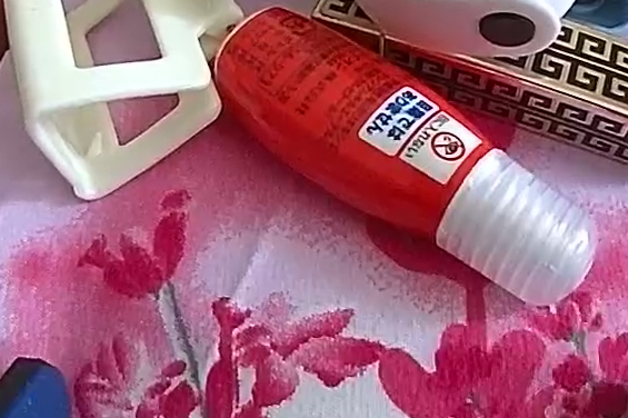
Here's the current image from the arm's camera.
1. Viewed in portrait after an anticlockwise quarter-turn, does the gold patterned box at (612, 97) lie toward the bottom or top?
Top.
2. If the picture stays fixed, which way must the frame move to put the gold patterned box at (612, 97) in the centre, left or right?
Right.
